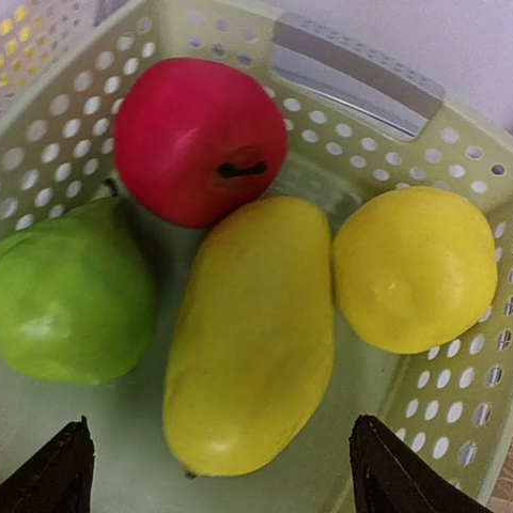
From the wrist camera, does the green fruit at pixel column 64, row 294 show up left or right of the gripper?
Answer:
Left
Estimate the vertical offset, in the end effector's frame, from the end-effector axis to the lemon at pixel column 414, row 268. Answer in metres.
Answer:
Up: 0.028m
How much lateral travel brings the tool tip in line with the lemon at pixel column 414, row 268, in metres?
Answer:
Right: 0.074m
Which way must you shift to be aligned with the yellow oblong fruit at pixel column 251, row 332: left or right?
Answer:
Right
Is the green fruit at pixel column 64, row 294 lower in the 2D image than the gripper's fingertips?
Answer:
No
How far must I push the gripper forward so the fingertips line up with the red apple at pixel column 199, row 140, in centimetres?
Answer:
About 7.3cm
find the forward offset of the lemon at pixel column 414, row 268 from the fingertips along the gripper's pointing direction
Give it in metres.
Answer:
About 0.049m
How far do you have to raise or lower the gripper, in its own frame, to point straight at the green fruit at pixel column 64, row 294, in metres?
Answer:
Up: 0.024m
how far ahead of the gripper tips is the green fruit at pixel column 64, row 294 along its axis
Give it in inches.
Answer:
About 1.6in
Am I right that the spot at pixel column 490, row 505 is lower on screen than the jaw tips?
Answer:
Yes
